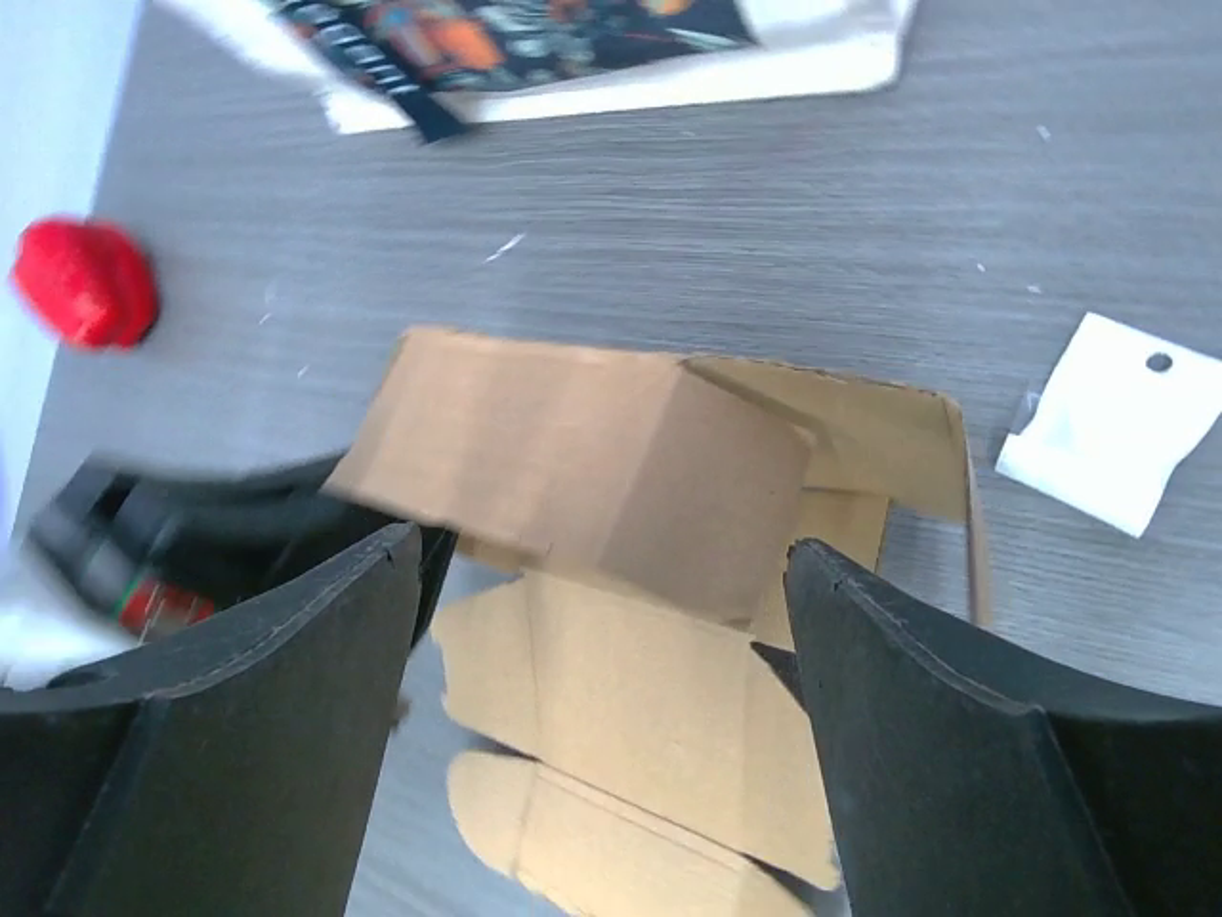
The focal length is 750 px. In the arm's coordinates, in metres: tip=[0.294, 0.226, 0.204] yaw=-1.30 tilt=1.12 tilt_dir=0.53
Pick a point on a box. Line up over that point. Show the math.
Box: at (646, 486)
Going straight down, the gripper lands at: (681, 557)
Error right in the picture ≈ -0.006 m
Error up in the picture ≈ 0.017 m
Picture right, in the arm's axes = (cos(yaw), sin(yaw)) = (cos(-1.30), sin(-1.30)) = (0.267, -0.964)
Picture up, in the arm's axes = (-sin(yaw), cos(yaw)) = (0.964, 0.267)
Move = error right × picture right + error up × picture up = -0.006 × (0.267, -0.964) + 0.017 × (0.964, 0.267) = (0.015, 0.010) m
Goal = tip + move = (0.294, 0.226) + (0.015, 0.010) = (0.309, 0.236) m
Distance to move = √(0.015² + 0.010²) = 0.018 m
Already lined up (within 0.02 m)? 0.018 < 0.02, so yes
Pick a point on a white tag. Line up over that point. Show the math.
White tag: at (1131, 400)
Going straight down, the gripper lands at: (681, 557)
Error right in the picture ≈ 0.117 m
Error up in the picture ≈ 0.061 m
Picture right, in the arm's axes = (cos(yaw), sin(yaw)) = (cos(-1.30), sin(-1.30)) = (0.267, -0.964)
Picture up, in the arm's axes = (-sin(yaw), cos(yaw)) = (0.964, 0.267)
Move = error right × picture right + error up × picture up = 0.117 × (0.267, -0.964) + 0.061 × (0.964, 0.267) = (0.090, -0.097) m
Goal = tip + move = (0.294, 0.226) + (0.090, -0.097) = (0.384, 0.129) m
Distance to move = √(0.090² + (-0.097)²) = 0.132 m
Already lined up (within 0.02 m)? 0.132 ≥ 0.02, so no
